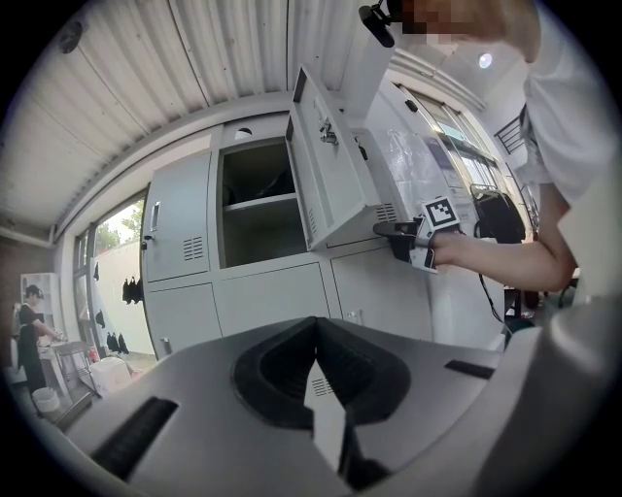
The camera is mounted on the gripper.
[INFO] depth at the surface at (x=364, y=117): 110cm
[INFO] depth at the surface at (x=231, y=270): 35cm
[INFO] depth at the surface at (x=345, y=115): 107cm
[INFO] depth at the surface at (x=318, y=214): 29cm
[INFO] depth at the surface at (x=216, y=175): 39cm
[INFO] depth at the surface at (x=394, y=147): 58cm
